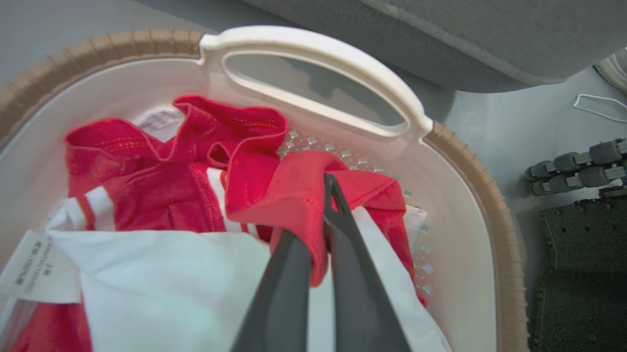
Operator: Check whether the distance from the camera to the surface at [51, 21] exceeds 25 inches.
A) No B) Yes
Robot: A)
